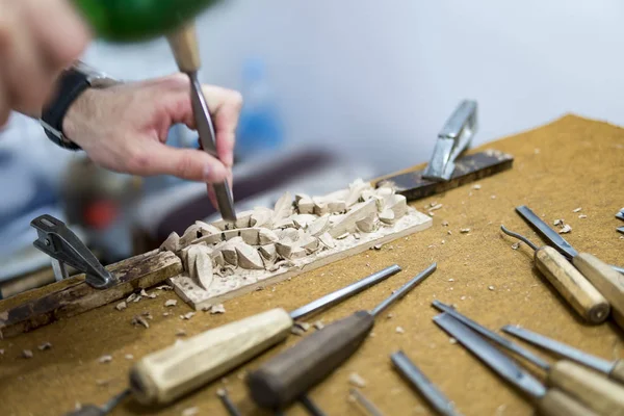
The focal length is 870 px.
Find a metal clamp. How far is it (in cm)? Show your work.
Pixel: (69, 252)
Edges: (32, 221), (109, 286)
Size in the image = √((109 - 32)² + (286 - 221)²) = 101 px
Real size ≈ 9.1 cm
Depth = focal length · real size / size in the image = 870 · 9.1 / 101 = 78.4 cm
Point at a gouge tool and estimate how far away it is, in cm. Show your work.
Pixel: (226, 347)
Edges: (132, 391), (398, 268)
Size in the image = √((398 - 132)² + (391 - 268)²) = 293 px
Real size ≈ 22.0 cm
Depth = focal length · real size / size in the image = 870 · 22.0 / 293 = 65.3 cm
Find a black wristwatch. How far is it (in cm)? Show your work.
Pixel: (68, 98)
Edges: (48, 137), (89, 67)
Size in the image = √((89 - 48)² + (137 - 67)²) = 81 px
Real size ≈ 7.0 cm
Depth = focal length · real size / size in the image = 870 · 7.0 / 81 = 75.2 cm
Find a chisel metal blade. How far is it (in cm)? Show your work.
Pixel: (560, 348)
Edges: (502, 327), (612, 369)
Size in the image = √((612 - 502)² + (369 - 327)²) = 118 px
Real size ≈ 9.2 cm
Depth = focal length · real size / size in the image = 870 · 9.2 / 118 = 67.8 cm
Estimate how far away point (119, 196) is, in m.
1.110
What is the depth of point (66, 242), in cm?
77.5
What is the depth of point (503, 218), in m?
0.887
